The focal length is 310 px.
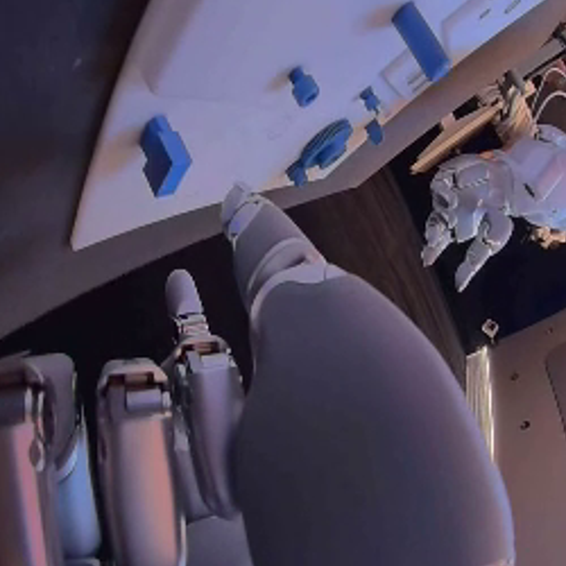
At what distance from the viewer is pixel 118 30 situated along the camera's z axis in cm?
8.8

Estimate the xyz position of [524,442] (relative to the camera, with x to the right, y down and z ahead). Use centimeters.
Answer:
(158.0, 76.9, 150.5)

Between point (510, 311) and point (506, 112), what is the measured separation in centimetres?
183.1

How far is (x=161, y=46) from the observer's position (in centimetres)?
9.3

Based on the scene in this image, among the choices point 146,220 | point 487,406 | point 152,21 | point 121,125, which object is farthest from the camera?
point 487,406

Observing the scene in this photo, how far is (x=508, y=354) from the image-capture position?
229.6 cm

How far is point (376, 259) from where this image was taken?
5.077ft

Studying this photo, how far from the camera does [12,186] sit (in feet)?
0.330

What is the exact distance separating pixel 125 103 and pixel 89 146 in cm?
2.7

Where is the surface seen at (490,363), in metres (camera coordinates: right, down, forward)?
(1.915, 0.538, 2.401)

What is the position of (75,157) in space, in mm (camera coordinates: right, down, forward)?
(-96, -50, 121)

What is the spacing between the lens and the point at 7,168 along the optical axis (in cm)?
9.2

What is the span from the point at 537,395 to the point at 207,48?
2562 mm

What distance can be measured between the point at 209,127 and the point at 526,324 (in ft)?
10.696

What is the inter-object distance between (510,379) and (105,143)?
110.39 inches

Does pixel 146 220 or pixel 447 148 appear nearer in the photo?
pixel 146 220

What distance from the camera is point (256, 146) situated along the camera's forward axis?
0.785 feet

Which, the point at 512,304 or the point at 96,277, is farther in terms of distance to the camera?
the point at 512,304

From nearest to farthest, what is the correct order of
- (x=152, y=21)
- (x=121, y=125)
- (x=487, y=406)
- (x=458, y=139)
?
(x=152, y=21)
(x=121, y=125)
(x=458, y=139)
(x=487, y=406)

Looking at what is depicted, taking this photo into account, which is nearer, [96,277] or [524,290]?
[96,277]

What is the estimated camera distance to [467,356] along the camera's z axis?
108.89 inches

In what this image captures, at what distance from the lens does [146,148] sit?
0.137 meters

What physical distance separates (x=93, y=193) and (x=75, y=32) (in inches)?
3.34
